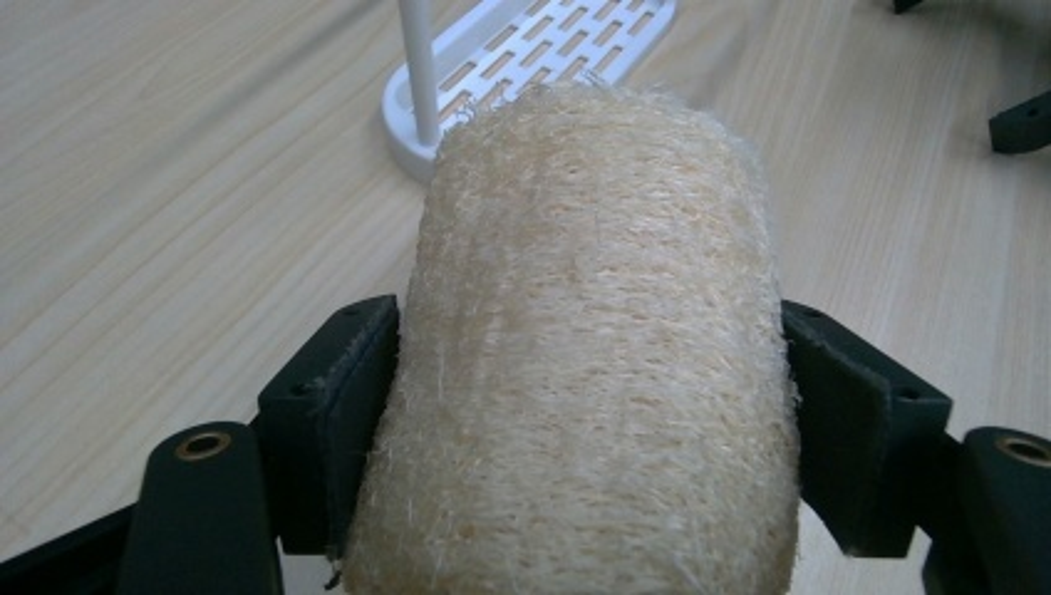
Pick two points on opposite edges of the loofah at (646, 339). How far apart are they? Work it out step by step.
Real span ≈ 5.5 cm
Endpoints: (402, 339), (782, 339)
Span in the image = 782 − 402 = 380 px
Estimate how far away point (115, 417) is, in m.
0.150
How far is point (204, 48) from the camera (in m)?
0.227
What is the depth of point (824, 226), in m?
0.198
